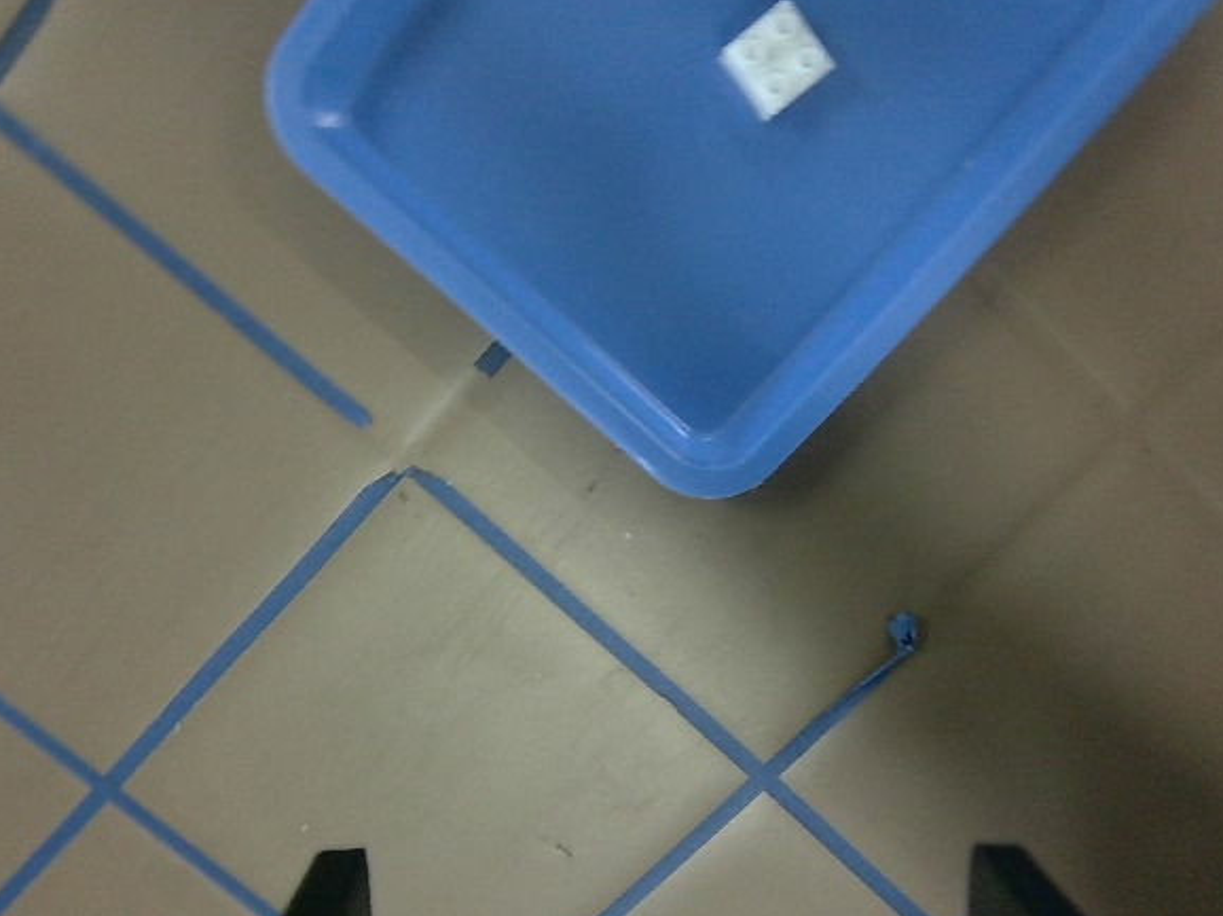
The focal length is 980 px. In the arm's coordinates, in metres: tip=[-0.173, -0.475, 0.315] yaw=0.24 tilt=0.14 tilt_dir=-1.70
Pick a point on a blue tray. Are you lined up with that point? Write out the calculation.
Blue tray: pixel (699, 267)
Where the gripper would land: (656, 469)
Gap right in the picture ≈ 0.018 m
Gap up in the picture ≈ 0.095 m
Picture right, in the arm's axes = (cos(yaw), sin(yaw)) = (cos(0.24), sin(0.24)) = (0.971, 0.238)
Picture up, in the arm's axes = (-sin(yaw), cos(yaw)) = (-0.238, 0.971)
Move = gap right * picture right + gap up * picture up = 0.018 * (0.971, 0.238) + 0.095 * (-0.238, 0.971) = (-0.005, 0.097) m
Target = tip + move = (-0.173, -0.475) + (-0.005, 0.097) = (-0.178, -0.378) m
Distance to move = sqrt((-0.005)^2 + 0.097^2) = 0.097 m
Lined up (within 0.02 m)? 0.097 >= 0.02, so no
